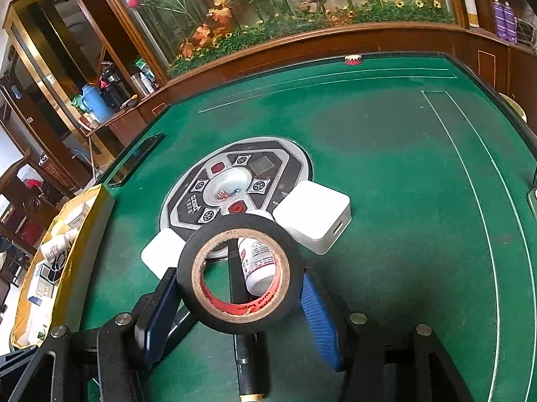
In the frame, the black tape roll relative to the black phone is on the right.
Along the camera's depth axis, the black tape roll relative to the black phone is closer.
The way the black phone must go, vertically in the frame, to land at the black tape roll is down.
